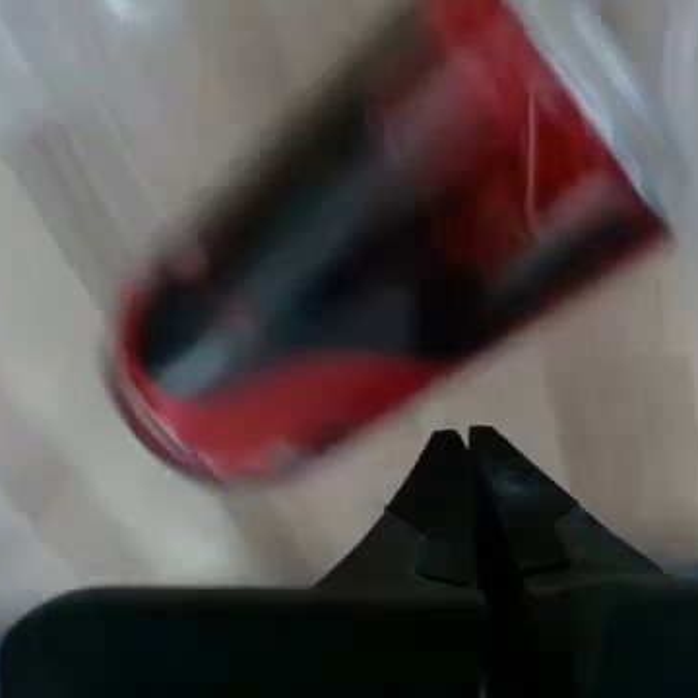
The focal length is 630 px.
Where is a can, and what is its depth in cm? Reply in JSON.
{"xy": [443, 202], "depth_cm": 14.4}
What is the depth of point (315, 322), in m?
0.169
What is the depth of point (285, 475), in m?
0.222
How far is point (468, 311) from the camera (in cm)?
16.3
